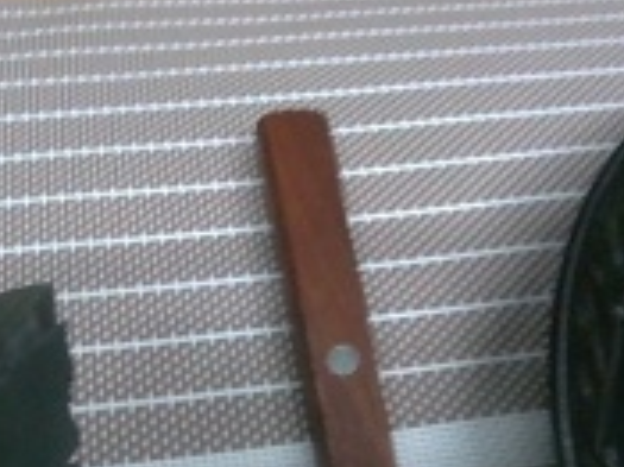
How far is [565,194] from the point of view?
0.19 m

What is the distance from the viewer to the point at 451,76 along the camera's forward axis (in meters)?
0.21

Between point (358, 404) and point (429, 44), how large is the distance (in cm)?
11.5

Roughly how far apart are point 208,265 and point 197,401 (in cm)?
3.2

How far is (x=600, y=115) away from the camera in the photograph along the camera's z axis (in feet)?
0.67

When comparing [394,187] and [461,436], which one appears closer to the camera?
[461,436]

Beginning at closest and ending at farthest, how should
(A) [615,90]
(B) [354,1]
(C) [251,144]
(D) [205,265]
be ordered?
1. (D) [205,265]
2. (C) [251,144]
3. (A) [615,90]
4. (B) [354,1]

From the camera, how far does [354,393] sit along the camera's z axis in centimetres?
14.2

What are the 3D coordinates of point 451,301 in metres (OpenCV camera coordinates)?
(0.029, 0.015, 0.168)

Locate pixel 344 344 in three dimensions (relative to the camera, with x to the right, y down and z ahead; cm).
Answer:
(0.6, 2.1, 14.7)

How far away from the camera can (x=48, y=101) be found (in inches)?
7.54

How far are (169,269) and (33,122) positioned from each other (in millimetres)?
54

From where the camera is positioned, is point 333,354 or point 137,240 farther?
point 137,240

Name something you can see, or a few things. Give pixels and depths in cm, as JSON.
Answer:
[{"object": "bare placemat", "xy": [94, 151], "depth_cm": 18.3}, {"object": "knife", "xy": [340, 418], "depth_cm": 13.9}]

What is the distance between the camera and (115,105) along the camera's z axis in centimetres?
19.3

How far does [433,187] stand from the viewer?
0.18m

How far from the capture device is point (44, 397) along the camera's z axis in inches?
3.49

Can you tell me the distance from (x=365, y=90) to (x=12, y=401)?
14.1 cm
